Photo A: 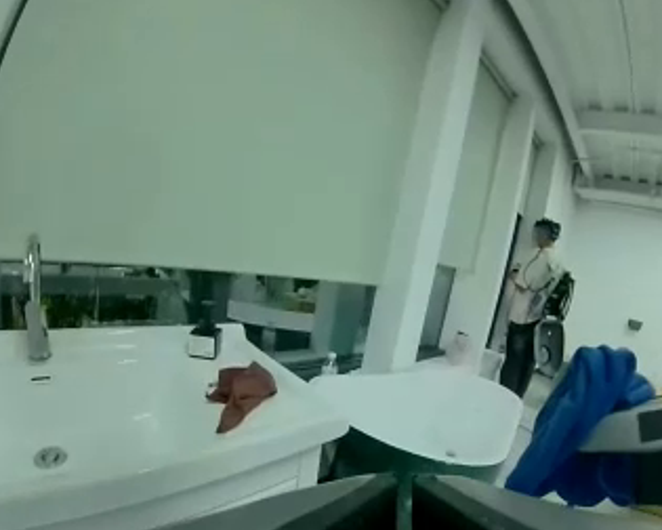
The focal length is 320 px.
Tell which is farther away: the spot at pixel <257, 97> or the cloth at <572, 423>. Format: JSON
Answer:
{"result": "spot at pixel <257, 97>"}
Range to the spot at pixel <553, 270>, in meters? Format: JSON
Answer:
{"result_m": 2.05}
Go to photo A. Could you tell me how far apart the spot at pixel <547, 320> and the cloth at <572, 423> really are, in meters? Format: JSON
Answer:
{"result_m": 2.30}
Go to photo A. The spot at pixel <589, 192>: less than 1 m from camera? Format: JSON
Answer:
{"result": false}
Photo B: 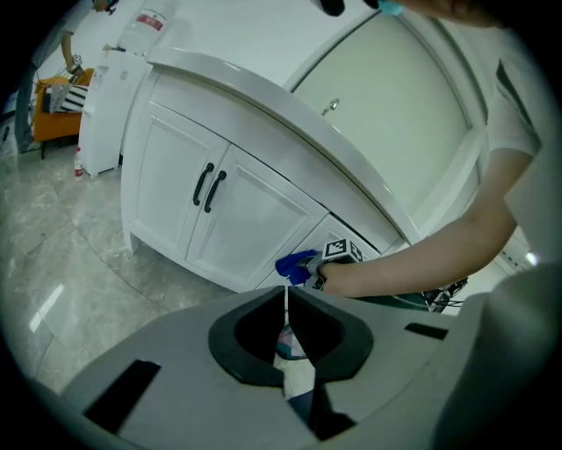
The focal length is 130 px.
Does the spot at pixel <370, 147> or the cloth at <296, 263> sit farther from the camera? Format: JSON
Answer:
{"result": "spot at pixel <370, 147>"}
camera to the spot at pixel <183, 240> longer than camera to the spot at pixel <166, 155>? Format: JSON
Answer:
{"result": true}
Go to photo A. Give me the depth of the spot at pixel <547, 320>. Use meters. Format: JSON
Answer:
{"result_m": 1.94}
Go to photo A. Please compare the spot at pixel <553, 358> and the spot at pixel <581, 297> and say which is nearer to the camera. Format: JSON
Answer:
{"result": "spot at pixel <553, 358>"}
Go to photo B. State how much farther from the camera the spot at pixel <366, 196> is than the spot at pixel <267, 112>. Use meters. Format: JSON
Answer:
{"result_m": 0.09}
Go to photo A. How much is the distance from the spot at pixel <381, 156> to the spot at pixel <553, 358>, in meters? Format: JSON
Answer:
{"result_m": 1.88}
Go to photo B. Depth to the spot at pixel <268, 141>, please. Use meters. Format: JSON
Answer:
{"result_m": 0.25}
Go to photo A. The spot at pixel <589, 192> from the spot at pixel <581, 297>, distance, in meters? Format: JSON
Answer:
{"result_m": 1.25}
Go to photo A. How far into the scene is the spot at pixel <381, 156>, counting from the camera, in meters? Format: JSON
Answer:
{"result_m": 1.33}
